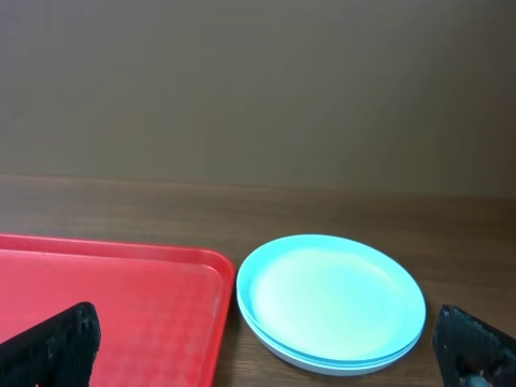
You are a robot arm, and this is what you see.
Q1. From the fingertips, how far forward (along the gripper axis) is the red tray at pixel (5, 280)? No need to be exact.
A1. approximately 229 millimetres

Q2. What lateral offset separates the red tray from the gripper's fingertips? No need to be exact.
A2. left 287 millimetres

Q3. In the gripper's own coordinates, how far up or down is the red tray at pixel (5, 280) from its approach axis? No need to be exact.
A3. down 173 millimetres

